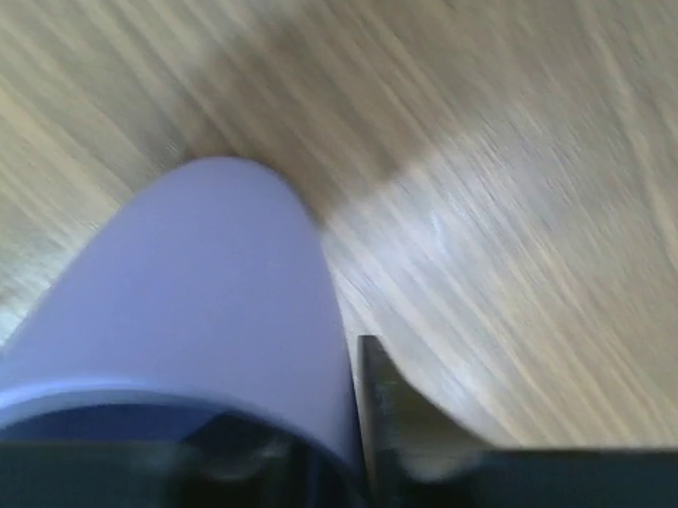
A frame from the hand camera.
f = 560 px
- Does the surface at (361, 40) or the surface at (266, 297) sit farther from the camera?
= surface at (361, 40)
- What's the straight distance from the surface at (613, 261) over to the surface at (266, 297) in centimetres?
= 13.1
- Farther one, the surface at (560, 4) or the surface at (119, 129)?
= surface at (119, 129)
- Based on this photo, what's the distance between the surface at (560, 4) and the surface at (236, 166) in centimetres?
= 9.8
- From the camera, how far is the surface at (613, 261) in centimetres?
= 18.5
- Please estimate how far the surface at (361, 40) lies from the surface at (457, 49). (in centimetres)
= 2.6
- Is the camera more than 7.2 centimetres away from the surface at (457, 49)?
= yes
